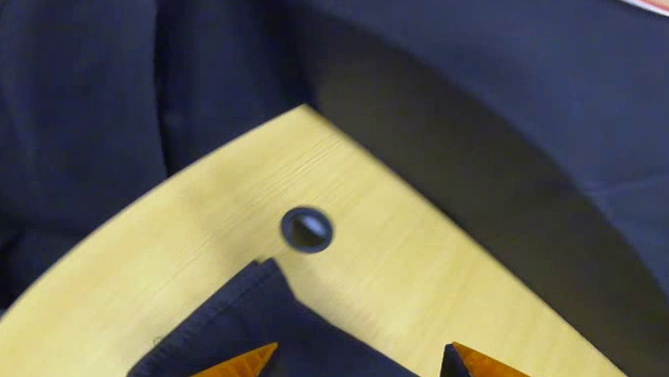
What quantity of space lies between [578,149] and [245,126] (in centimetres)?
43.8

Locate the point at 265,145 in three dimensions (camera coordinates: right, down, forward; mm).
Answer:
(-87, -62, 391)

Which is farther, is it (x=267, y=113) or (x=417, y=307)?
(x=267, y=113)

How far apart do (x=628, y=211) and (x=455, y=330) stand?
228 millimetres

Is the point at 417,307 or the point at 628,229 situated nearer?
the point at 628,229

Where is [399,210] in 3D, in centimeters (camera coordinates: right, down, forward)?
(7.9, 3.0, 38.0)

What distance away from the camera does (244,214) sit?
327 millimetres

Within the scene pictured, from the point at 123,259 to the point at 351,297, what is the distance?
24.0cm

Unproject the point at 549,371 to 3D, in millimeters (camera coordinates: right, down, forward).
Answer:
(271, 259, 274)

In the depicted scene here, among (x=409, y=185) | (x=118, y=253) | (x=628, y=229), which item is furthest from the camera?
(x=409, y=185)

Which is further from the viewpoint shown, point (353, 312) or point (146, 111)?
point (146, 111)

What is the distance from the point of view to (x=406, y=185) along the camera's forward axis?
15.96 inches

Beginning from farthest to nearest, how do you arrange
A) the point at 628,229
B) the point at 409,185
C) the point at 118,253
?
the point at 409,185 > the point at 118,253 > the point at 628,229

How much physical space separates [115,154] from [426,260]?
0.496m

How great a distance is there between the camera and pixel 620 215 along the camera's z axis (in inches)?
7.62

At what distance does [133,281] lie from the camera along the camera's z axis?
25.5 cm

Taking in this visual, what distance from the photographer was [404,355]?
0.877ft

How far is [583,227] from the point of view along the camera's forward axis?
23.4 cm

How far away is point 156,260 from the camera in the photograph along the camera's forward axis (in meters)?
0.273

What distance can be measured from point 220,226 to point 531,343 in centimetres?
40.2

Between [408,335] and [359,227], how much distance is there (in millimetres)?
143

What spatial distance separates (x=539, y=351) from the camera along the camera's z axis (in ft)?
0.959

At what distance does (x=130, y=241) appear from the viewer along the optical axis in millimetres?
277
